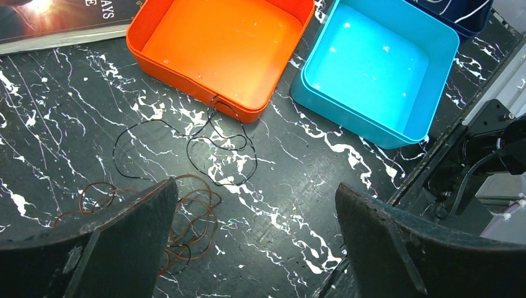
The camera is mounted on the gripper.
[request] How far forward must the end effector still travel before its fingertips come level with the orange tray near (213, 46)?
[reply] 271 mm in the pointing direction.
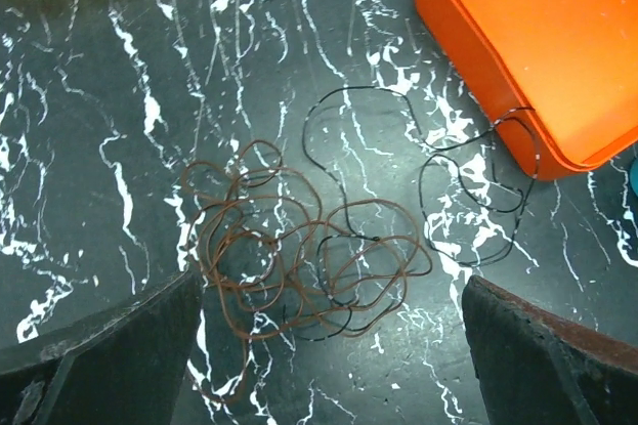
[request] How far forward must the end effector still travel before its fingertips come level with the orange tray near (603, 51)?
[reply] 235 mm in the pointing direction.
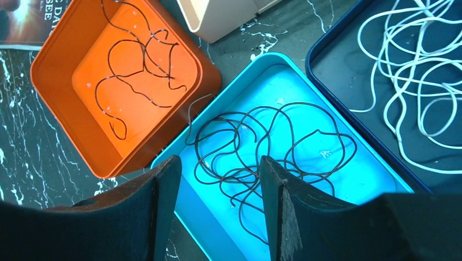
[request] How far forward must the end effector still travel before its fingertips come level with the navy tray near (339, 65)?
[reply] 118 mm in the pointing direction.
